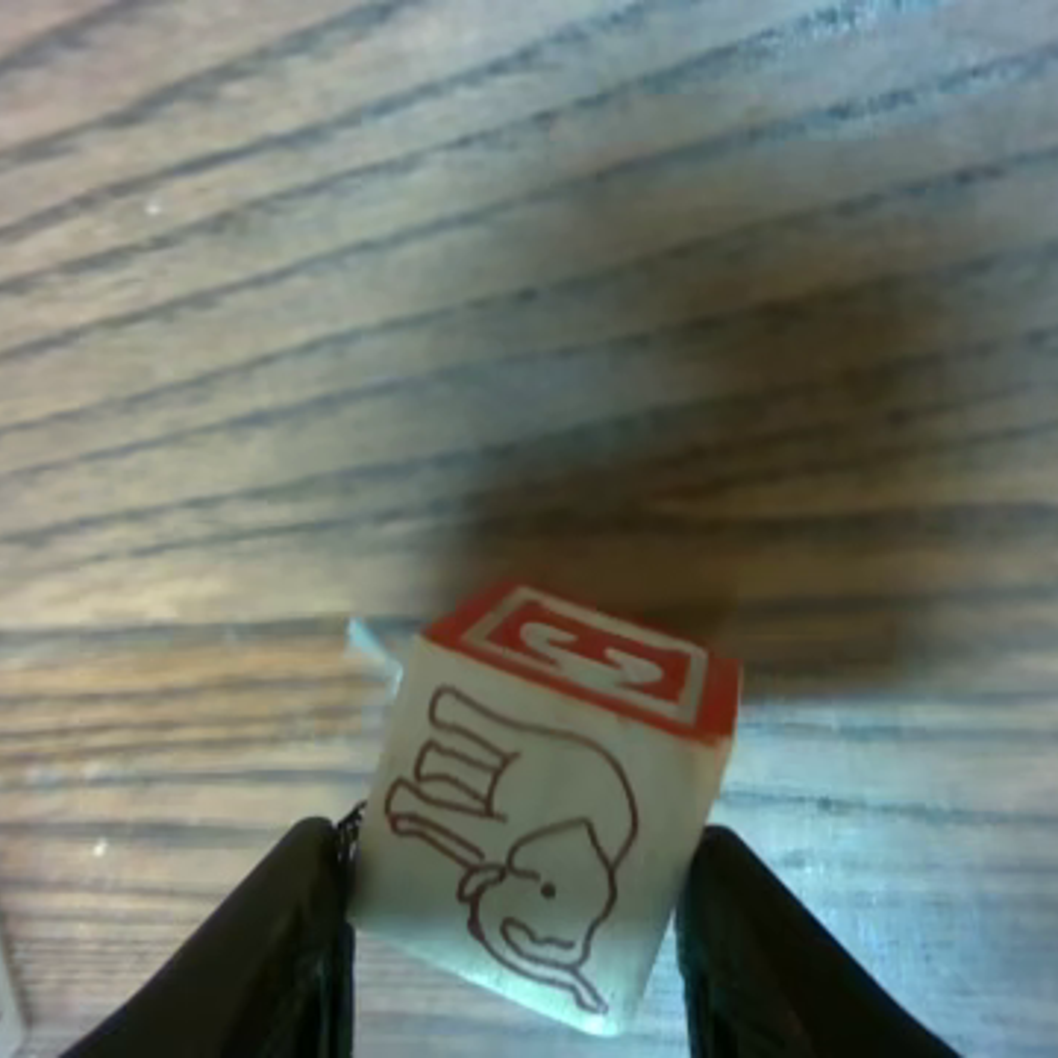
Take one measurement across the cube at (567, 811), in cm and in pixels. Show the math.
Real size ≈ 2.8 cm
Edge pixels: (387, 749), (690, 854)
Apparent size = √((690 − 387)² + (854 − 749)²) = 321 px
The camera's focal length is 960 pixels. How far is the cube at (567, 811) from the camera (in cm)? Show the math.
Depth = focal length × real size / apparent size = 960 × 2.8 / 321 = 8.4 cm
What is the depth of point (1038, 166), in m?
0.090
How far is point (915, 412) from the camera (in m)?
0.099
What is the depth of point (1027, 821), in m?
0.108
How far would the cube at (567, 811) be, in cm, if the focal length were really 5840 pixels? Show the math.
Depth = focal length × real size / apparent size = 5840 × 2.8 / 321 = 50.9 cm
